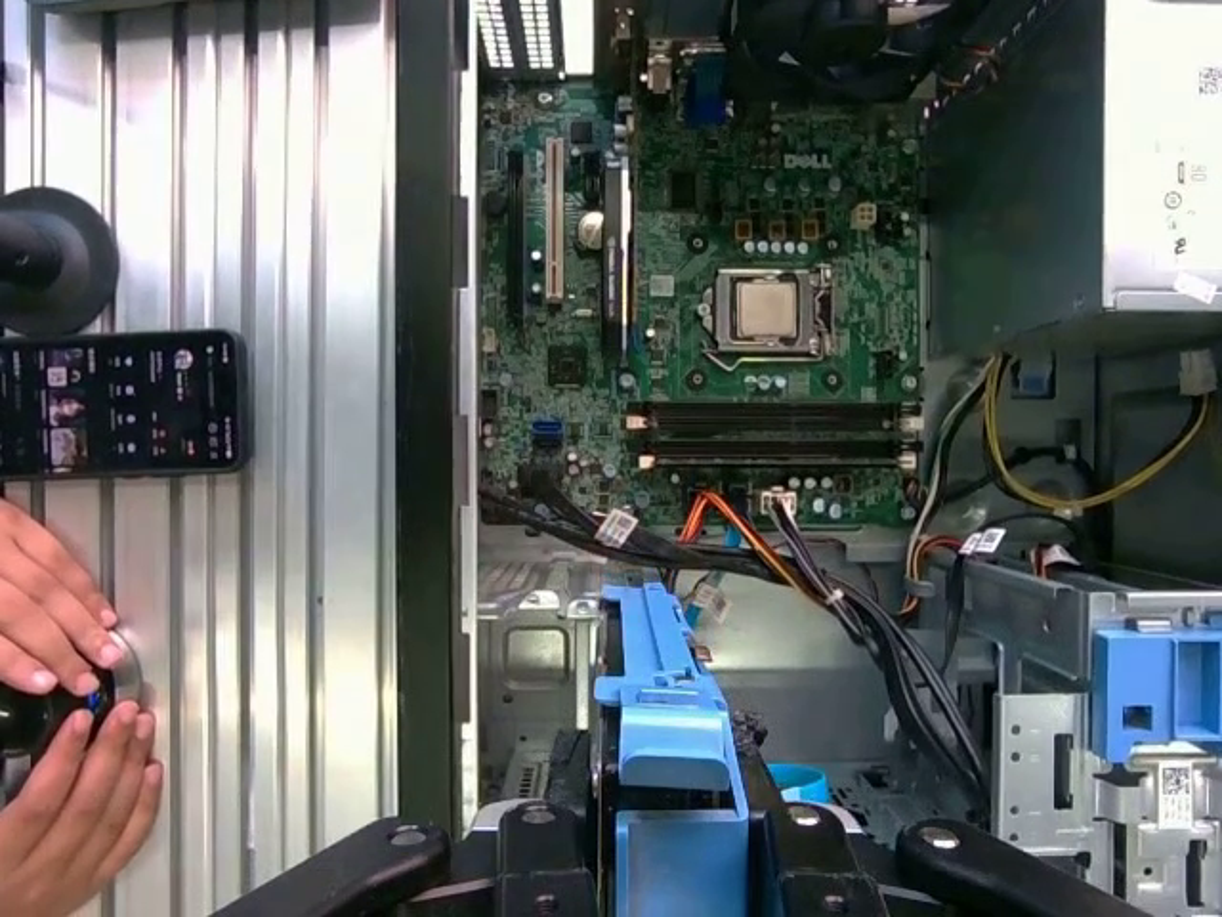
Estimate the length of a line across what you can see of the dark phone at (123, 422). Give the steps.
True size ≈ 7.7 cm
Endpoints: (121, 335), (125, 474)
Size in pixels = √((125 - 121)² + (474 - 335)²) = 139 px
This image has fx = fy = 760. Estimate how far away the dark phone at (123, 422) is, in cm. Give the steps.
Depth = focal length × true size / size in pixels = 760 × 7.7 / 139 = 42.1 cm
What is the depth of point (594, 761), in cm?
13.2
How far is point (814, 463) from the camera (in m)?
0.409
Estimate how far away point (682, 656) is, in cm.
16.4
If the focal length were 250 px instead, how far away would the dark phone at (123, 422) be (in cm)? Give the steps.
Depth = focal length × true size / size in pixels = 250 × 7.7 / 139 = 13.8 cm
